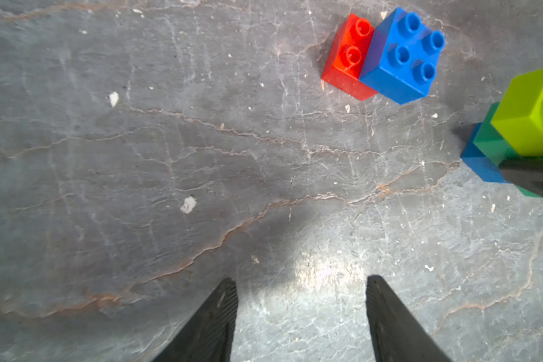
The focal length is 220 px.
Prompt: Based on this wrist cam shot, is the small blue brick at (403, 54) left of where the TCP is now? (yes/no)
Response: no

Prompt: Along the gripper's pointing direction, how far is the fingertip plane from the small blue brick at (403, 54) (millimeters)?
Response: Around 57 mm to go.

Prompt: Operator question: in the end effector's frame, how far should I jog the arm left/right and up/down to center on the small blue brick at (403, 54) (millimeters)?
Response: In the tool frame, pointing the fingers straight at the small blue brick at (403, 54) calls for a shift of 50 mm to the right and 83 mm up.

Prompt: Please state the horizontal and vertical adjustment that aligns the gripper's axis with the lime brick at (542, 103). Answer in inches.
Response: The sideways and vertical offset from the gripper's axis to the lime brick at (542, 103) is 4.9 in to the right and 2.5 in up.

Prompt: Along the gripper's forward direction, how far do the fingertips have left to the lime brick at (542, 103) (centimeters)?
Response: 5.2 cm from the fingertips.

